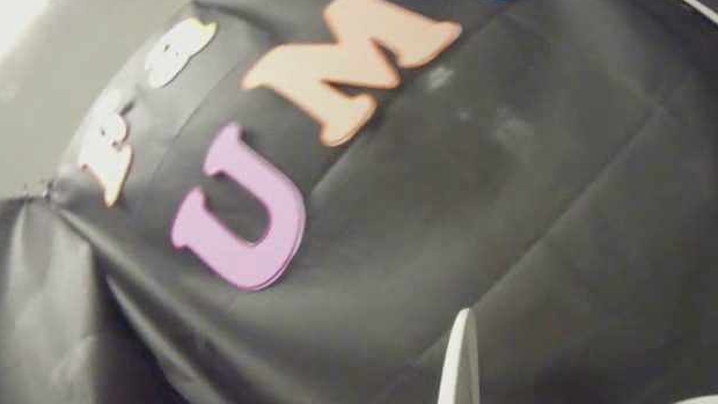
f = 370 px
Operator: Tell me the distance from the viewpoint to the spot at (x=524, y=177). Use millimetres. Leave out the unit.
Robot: 549
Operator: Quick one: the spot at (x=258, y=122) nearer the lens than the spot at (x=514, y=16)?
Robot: No
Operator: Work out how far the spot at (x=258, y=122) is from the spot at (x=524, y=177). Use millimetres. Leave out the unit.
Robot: 541
